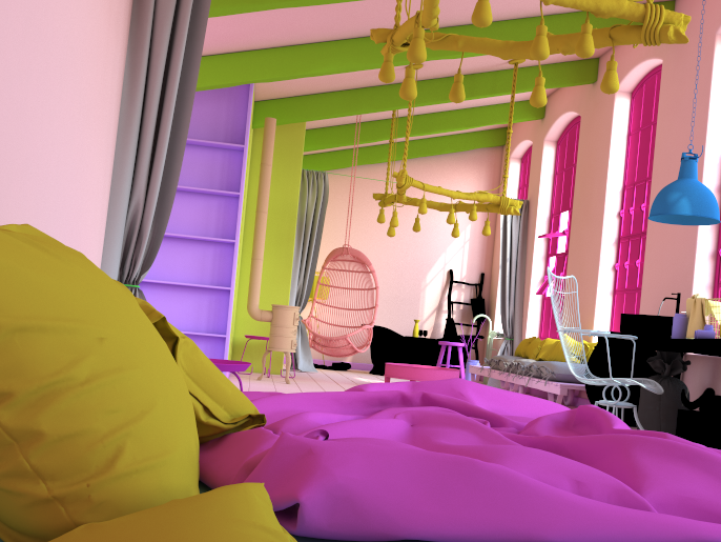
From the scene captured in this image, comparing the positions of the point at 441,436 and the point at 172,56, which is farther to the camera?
the point at 172,56

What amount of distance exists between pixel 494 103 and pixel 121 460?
39.1 feet

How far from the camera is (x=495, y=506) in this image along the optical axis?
1.78 meters

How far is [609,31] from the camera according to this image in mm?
5062

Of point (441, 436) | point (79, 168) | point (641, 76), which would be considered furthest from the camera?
point (641, 76)

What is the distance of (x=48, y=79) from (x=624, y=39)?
10.2 ft

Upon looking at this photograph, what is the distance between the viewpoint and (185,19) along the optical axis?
4765 mm

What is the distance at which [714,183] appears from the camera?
809 cm

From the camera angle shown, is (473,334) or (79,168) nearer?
(79,168)

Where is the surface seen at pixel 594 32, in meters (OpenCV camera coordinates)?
(1.29, -1.31, 5.15)

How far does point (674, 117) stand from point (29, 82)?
7141mm

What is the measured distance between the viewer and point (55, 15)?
10.5ft

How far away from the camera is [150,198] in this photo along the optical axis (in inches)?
185

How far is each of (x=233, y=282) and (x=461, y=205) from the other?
3070mm

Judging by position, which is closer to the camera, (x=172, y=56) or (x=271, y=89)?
(x=172, y=56)

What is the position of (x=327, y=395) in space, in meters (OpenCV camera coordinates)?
(-0.10, 0.37, 2.79)

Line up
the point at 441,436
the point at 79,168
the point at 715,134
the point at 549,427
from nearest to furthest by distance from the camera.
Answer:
1. the point at 441,436
2. the point at 549,427
3. the point at 79,168
4. the point at 715,134

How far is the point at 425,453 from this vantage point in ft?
5.99

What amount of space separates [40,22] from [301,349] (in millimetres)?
9958

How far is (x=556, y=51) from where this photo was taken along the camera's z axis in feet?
17.6

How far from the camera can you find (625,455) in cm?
210

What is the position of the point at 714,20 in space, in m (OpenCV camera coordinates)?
(3.12, -2.21, 8.22)

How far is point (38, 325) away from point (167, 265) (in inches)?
316
